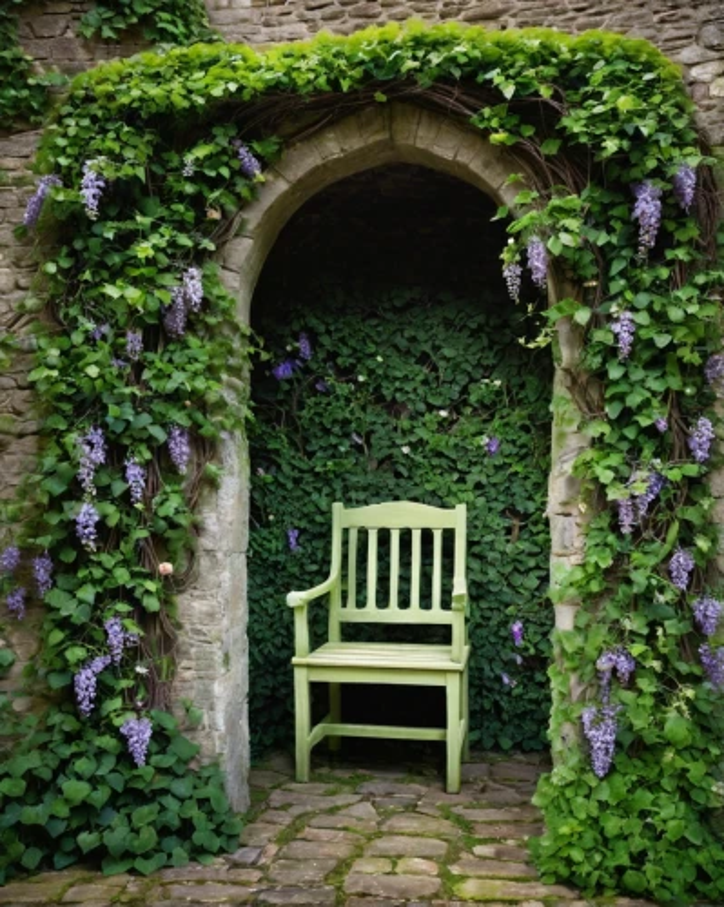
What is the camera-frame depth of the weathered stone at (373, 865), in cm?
286.1
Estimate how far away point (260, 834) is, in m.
3.158
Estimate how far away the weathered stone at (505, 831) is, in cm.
318.8
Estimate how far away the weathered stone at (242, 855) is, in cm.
296.5
